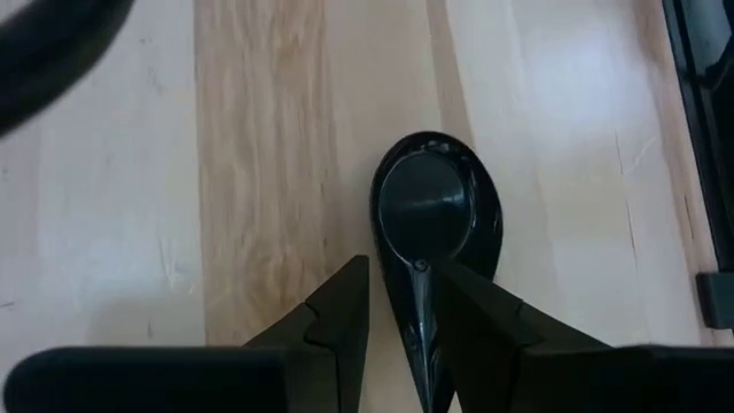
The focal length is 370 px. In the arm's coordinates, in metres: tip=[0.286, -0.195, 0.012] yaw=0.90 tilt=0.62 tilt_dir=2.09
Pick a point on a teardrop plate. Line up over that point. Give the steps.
Teardrop plate: pixel (427, 224)
Where the gripper would land: (393, 276)
Gap right in the image: about 0.013 m
Gap up in the image: about 0.018 m
Image right, in the arm's axes = (cos(yaw), sin(yaw)) = (cos(0.90), sin(0.90)) = (0.622, 0.783)
Image up, in the arm's axes = (-sin(yaw), cos(yaw)) = (-0.783, 0.622)
Move = gap right * image right + gap up * image up = 0.013 * (0.622, 0.783) + 0.018 * (-0.783, 0.622) = (-0.006, 0.021) m
Goal = tip + move = (0.286, -0.195) + (-0.006, 0.021) = (0.280, -0.174) m
Length of the move = sqrt((-0.006)^2 + 0.021^2) = 0.022 m
Lined up before the move (within 0.02 m)? 0.022 >= 0.02, so no
